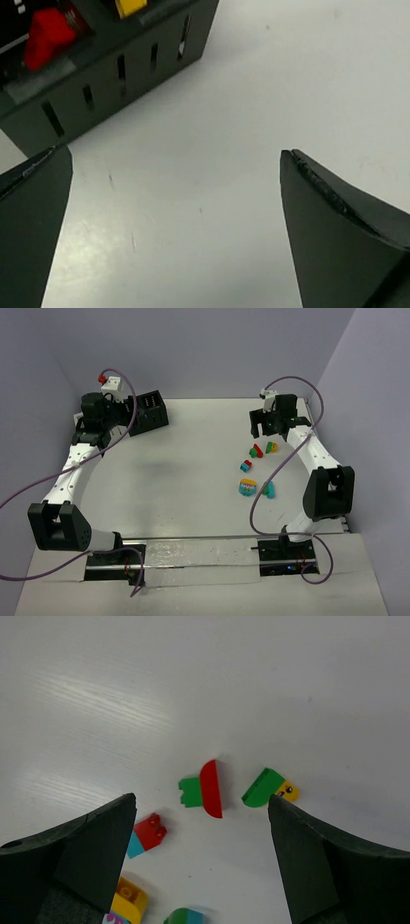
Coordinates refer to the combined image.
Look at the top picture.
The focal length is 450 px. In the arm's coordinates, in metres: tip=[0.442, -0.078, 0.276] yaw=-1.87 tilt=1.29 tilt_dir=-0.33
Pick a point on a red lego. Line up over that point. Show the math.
Red lego: at (50, 36)
Spot straight below the gripper: (153, 241)
Offset right in the image ≈ -0.090 m
Offset up in the image ≈ 0.142 m
Image right, in the arm's axes = (cos(yaw), sin(yaw)) = (cos(-1.87), sin(-1.87)) = (-0.295, -0.956)
Image up, in the arm's axes = (-sin(yaw), cos(yaw)) = (0.956, -0.295)
Move = offset right × image right + offset up × image up = -0.090 × (-0.295, -0.956) + 0.142 × (0.956, -0.295) = (0.162, 0.044) m
New position = tip + move = (0.442, -0.078) + (0.162, 0.044) = (0.604, -0.034) m
Distance to move = √(0.162² + 0.044²) = 0.168 m
Lined up before the move (within 0.02 m)? 0.168 ≥ 0.02, so no
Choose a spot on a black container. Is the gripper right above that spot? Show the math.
Black container: at (73, 47)
Spot straight below the gripper: (153, 241)
Offset right in the image ≈ -0.063 m
Offset up in the image ≈ 0.110 m
Image right, in the arm's axes = (cos(yaw), sin(yaw)) = (cos(-1.87), sin(-1.87)) = (-0.295, -0.956)
Image up, in the arm's axes = (-sin(yaw), cos(yaw)) = (0.956, -0.295)
Move = offset right × image right + offset up × image up = -0.063 × (-0.295, -0.956) + 0.110 × (0.956, -0.295) = (0.124, 0.028) m
New position = tip + move = (0.442, -0.078) + (0.124, 0.028) = (0.566, -0.050) m
Distance to move = √(0.124² + 0.028²) = 0.127 m
Lined up (within 0.02 m)? 0.127 ≥ 0.02, so no
